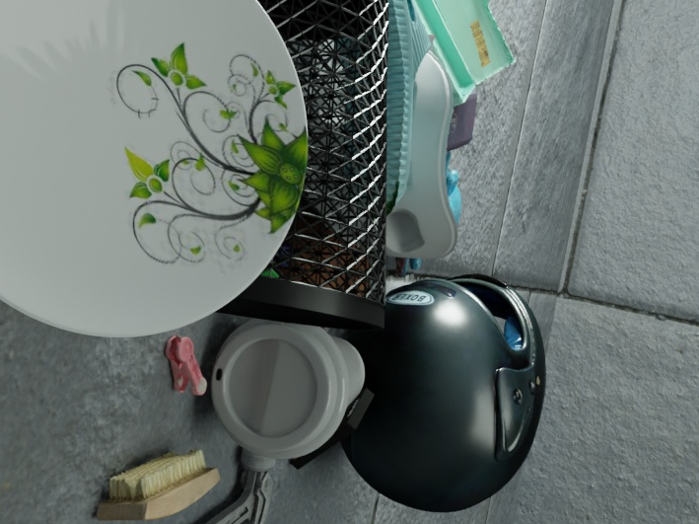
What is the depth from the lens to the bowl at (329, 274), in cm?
99.5
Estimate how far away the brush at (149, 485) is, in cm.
75.5
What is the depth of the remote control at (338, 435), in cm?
103.5
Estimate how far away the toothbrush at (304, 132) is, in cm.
91.0
